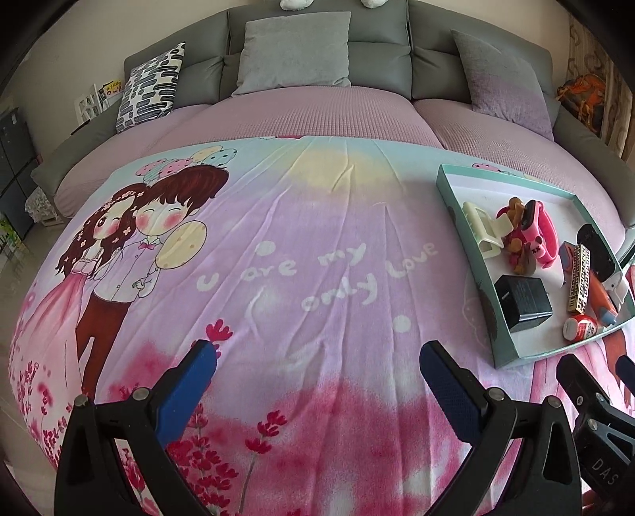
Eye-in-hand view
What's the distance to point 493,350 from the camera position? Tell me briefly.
About 14.4 centimetres.
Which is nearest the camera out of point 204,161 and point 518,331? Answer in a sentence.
Point 518,331 is in front.
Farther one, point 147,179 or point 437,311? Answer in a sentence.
Point 147,179 is the more distant one.
